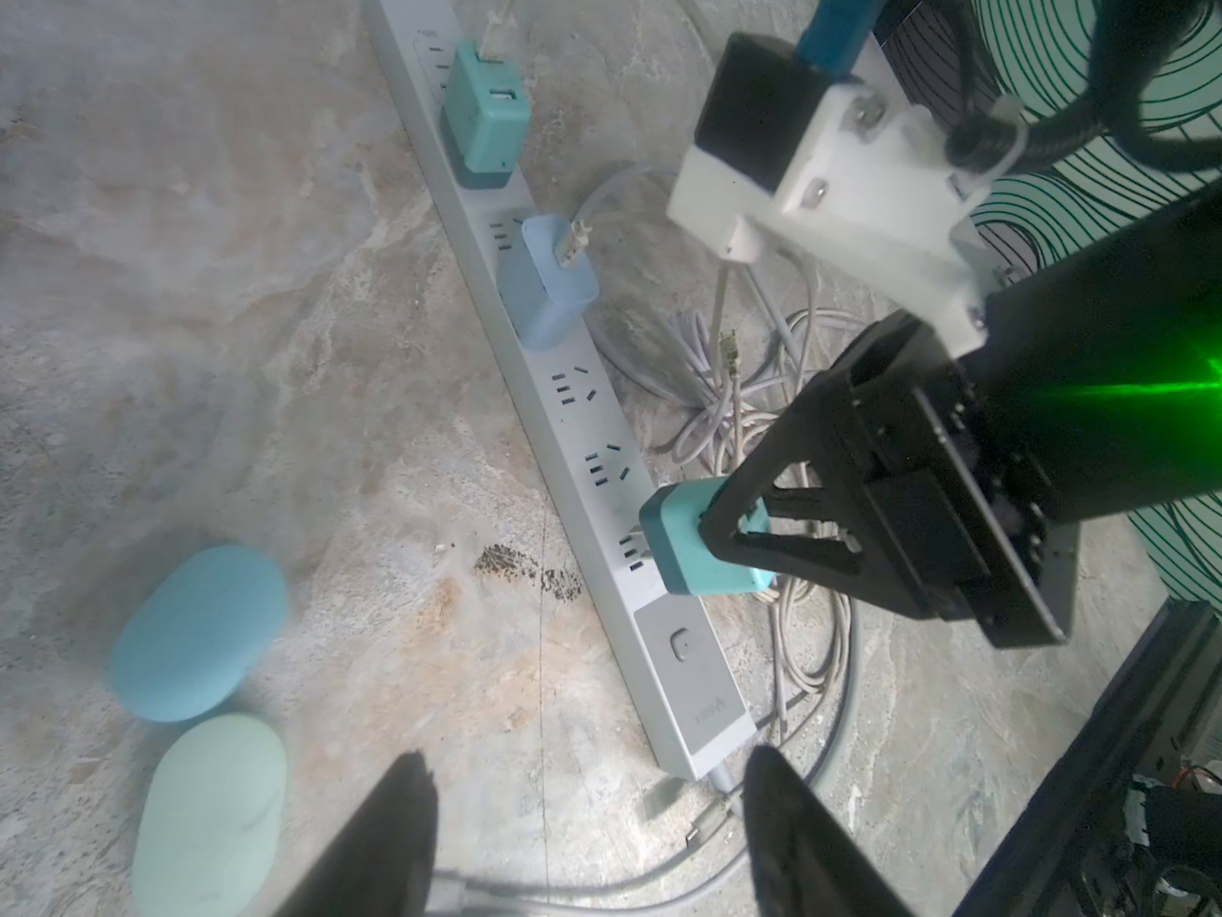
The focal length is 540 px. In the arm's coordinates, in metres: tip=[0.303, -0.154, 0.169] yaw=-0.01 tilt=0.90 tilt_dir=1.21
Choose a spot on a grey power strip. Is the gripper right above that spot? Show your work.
Grey power strip: pixel (684, 689)
Where the gripper would land: (438, 716)
Error right in the picture: about 0.108 m
Error up in the picture: about 0.009 m
Picture right, in the arm's axes = (cos(yaw), sin(yaw)) = (cos(-0.01), sin(-0.01)) = (1.000, -0.010)
Picture up, in the arm's axes = (-sin(yaw), cos(yaw)) = (0.010, 1.000)
Move = error right * picture right + error up * picture up = 0.108 * (1.000, -0.010) + 0.009 * (0.010, 1.000) = (0.108, 0.008) m
Target = tip + move = (0.303, -0.154) + (0.108, 0.008) = (0.411, -0.146) m
Distance to move = sqrt(0.108^2 + 0.008^2) = 0.108 m
Lined up (within 0.02 m)? 0.108 >= 0.02, so no
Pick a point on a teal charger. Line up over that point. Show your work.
Teal charger: pixel (487, 115)
Where the gripper would land: (438, 716)
Error right in the picture: about -0.013 m, after correcting for the viewing angle (in raw pixels, the point is right of the landing spot)
Error up in the picture: about 0.236 m
Picture right, in the arm's axes = (cos(yaw), sin(yaw)) = (cos(-0.01), sin(-0.01)) = (1.000, -0.010)
Picture up, in the arm's axes = (-sin(yaw), cos(yaw)) = (0.010, 1.000)
Move = error right * picture right + error up * picture up = -0.013 * (1.000, -0.010) + 0.236 * (0.010, 1.000) = (-0.011, 0.236) m
Target = tip + move = (0.303, -0.154) + (-0.011, 0.236) = (0.292, 0.082) m
Distance to move = sqrt((-0.011)^2 + 0.236^2) = 0.236 m
Lined up before moving (within 0.02 m)? 0.236 >= 0.02, so no
